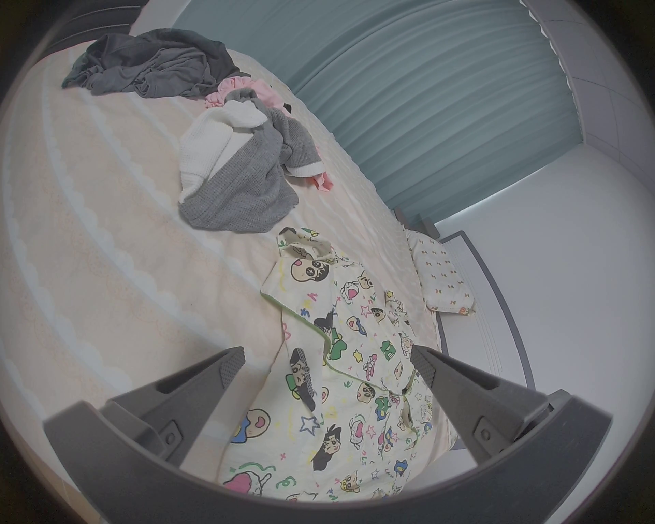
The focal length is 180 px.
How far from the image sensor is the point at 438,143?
1074 millimetres

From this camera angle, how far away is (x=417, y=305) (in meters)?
0.69

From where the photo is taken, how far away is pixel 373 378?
0.28 meters

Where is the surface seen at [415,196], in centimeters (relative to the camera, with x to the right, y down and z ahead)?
(82.0, -59.9, 146.7)

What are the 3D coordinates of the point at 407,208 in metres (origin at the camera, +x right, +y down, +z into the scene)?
(0.783, -0.514, 1.581)

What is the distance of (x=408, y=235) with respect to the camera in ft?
3.96

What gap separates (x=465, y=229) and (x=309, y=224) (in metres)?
1.57

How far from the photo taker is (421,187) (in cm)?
136.1

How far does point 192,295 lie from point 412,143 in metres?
1.58

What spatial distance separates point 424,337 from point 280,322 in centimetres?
65.0

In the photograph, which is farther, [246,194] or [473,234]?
[473,234]

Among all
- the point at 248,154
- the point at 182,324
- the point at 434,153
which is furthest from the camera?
the point at 434,153

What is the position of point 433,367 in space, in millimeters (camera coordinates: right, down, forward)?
(51, 50, 68)

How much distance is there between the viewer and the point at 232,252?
187mm

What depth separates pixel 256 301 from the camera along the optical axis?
7.29 inches

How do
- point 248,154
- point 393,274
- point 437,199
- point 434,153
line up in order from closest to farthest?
point 248,154
point 393,274
point 434,153
point 437,199

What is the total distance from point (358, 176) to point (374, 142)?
0.55 m

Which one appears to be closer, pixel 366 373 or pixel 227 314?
pixel 227 314

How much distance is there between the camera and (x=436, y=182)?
51.31 inches

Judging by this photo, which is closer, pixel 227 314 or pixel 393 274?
pixel 227 314

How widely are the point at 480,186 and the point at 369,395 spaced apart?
1.89 metres

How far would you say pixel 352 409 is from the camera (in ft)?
0.68

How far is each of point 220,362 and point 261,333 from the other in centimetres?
10.9
